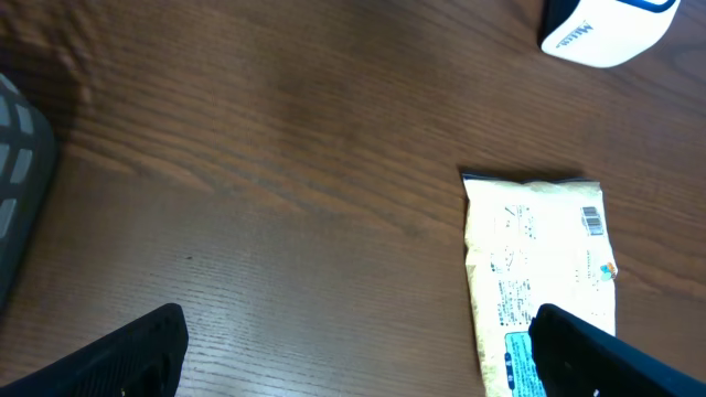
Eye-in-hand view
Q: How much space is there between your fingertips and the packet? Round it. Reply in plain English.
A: The packet sits 10 inches from the gripper's fingertips.
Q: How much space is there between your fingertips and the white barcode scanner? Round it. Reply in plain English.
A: The white barcode scanner sits 14 inches from the gripper's fingertips.
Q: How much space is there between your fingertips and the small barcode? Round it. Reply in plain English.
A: The small barcode sits 11 inches from the gripper's fingertips.
